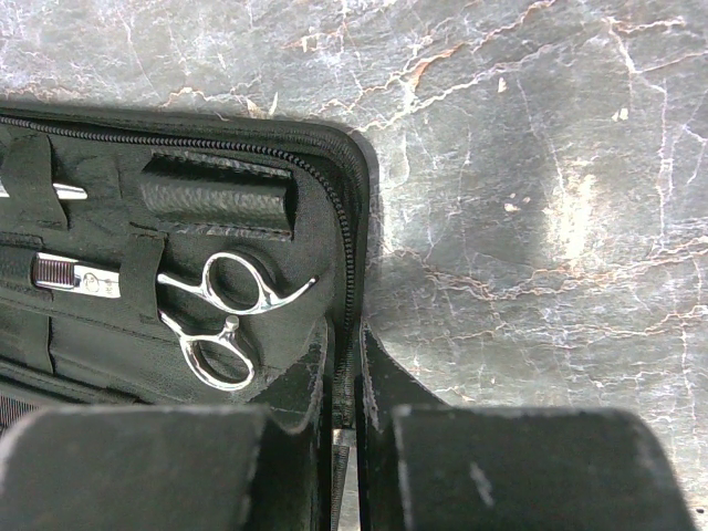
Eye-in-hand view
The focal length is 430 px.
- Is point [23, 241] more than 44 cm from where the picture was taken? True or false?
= false
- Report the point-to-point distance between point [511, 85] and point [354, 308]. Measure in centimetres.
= 7.9
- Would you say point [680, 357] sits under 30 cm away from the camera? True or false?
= true
